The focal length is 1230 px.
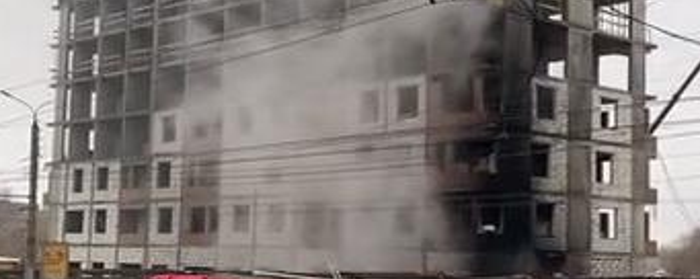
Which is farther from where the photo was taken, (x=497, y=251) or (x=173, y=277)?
(x=497, y=251)

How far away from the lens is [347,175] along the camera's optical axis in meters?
44.1

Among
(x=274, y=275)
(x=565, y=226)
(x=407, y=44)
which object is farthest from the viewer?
(x=565, y=226)

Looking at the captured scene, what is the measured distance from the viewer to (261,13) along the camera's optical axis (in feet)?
146

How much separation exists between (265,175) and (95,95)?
8868 mm

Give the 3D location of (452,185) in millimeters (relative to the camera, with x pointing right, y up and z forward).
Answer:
(3762, -1692, 45123)

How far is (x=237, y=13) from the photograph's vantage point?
46.2m

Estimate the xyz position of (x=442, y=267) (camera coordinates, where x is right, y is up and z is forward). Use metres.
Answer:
(3.36, -4.66, 44.81)

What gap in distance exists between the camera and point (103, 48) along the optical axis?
161 ft

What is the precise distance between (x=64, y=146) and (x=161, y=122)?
5819 mm

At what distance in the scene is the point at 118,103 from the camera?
163 feet

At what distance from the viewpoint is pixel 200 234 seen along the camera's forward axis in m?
52.1

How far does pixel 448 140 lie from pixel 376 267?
537cm

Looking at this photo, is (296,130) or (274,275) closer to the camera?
(274,275)

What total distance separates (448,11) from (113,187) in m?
20.2

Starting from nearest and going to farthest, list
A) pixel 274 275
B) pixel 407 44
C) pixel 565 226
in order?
pixel 274 275 → pixel 407 44 → pixel 565 226

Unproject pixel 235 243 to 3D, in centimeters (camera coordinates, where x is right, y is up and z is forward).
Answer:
(-451, -407, 4884)

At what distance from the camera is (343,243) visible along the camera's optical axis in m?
43.7

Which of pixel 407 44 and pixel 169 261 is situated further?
pixel 169 261

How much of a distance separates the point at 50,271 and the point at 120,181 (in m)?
10.3

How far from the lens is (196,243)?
173ft

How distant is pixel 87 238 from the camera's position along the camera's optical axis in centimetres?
5804

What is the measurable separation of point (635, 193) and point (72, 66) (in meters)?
24.5
